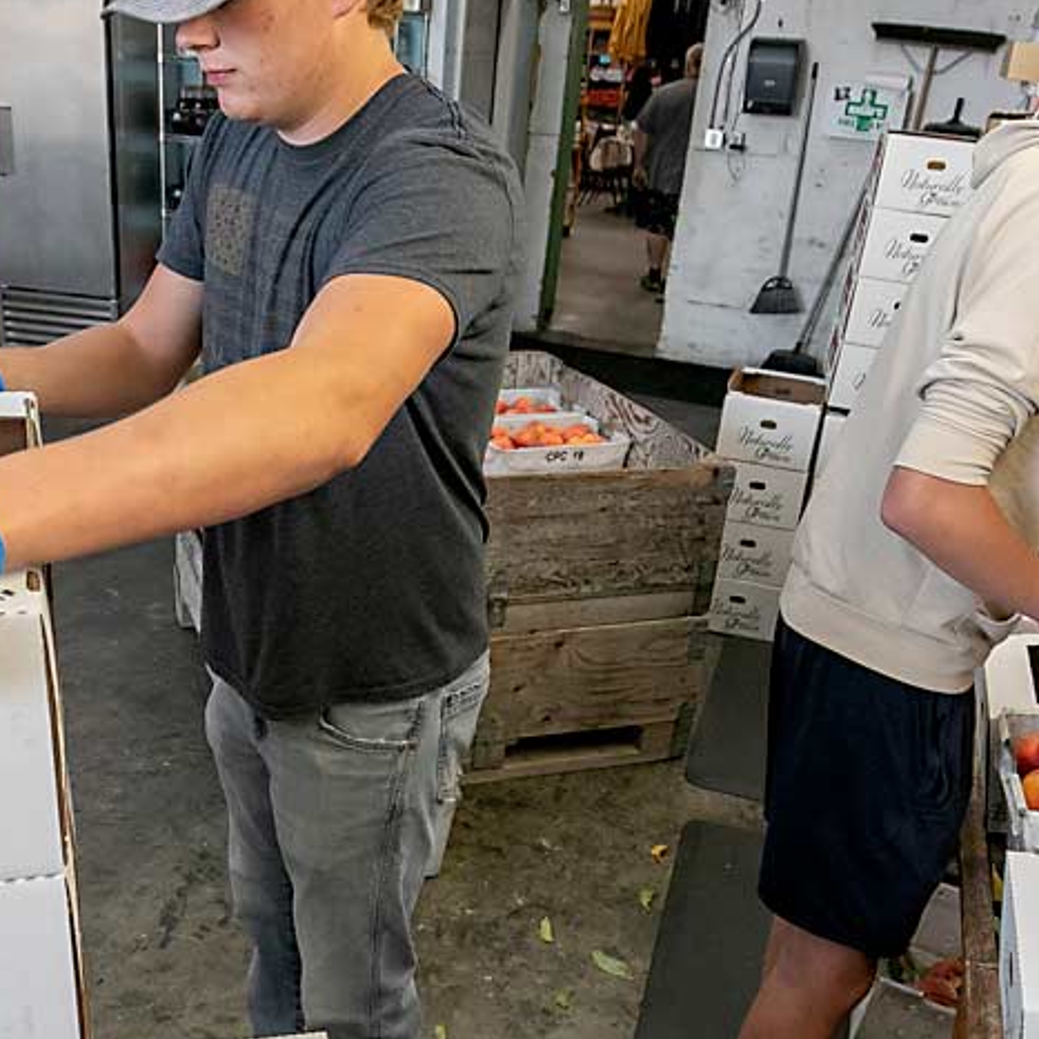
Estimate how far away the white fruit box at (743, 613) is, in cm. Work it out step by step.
Endpoints: (710, 603), (777, 614)
True size ≈ 24.2 cm
Size in pixels = √((777 - 710)² + (614 - 603)²) = 68 px
Focal length ≈ 1210 px
Distance = focal length · true size / size in pixels = 1210 · 24.2 / 68 = 430.6 cm
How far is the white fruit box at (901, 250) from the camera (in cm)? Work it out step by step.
Endpoints: (868, 214), (943, 225)
True size ≈ 25.0 cm
Size in pixels = √((943 - 868)² + (225 - 214)²) = 76 px
Distance = focal length · true size / size in pixels = 1210 · 25.0 / 76 = 398.0 cm
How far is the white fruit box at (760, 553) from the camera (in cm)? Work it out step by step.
Endpoints: (719, 548), (790, 558)
True size ≈ 24.9 cm
Size in pixels = √((790 - 719)² + (558 - 548)²) = 72 px
Distance = focal length · true size / size in pixels = 1210 · 24.9 / 72 = 418.5 cm
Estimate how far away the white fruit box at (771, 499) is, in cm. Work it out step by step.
Endpoints: (729, 491), (804, 502)
True size ≈ 25.3 cm
Size in pixels = √((804 - 729)² + (502 - 491)²) = 76 px
Distance = focal length · true size / size in pixels = 1210 · 25.3 / 76 = 402.8 cm
